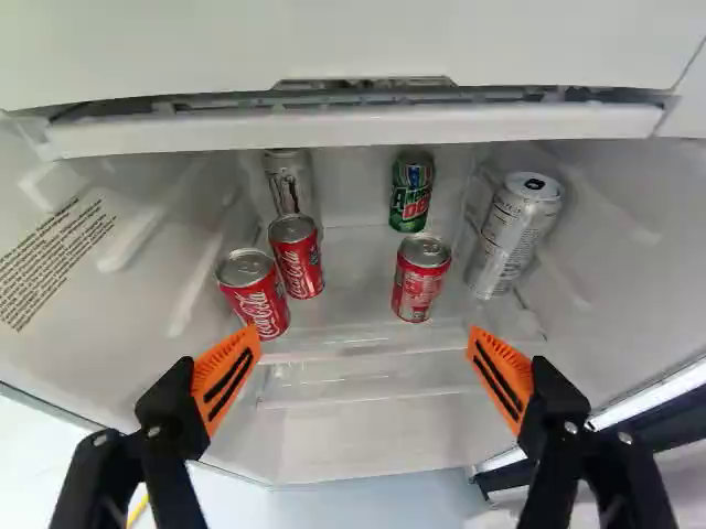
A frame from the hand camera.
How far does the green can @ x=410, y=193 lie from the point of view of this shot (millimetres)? 398 millimetres
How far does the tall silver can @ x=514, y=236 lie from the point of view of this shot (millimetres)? 279 millimetres
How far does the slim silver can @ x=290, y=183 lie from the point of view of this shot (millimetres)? 344 millimetres
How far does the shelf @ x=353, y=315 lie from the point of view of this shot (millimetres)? 564 millimetres
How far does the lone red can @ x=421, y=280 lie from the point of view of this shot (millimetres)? 275 millimetres
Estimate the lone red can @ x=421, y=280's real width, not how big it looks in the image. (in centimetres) 5.2 centimetres
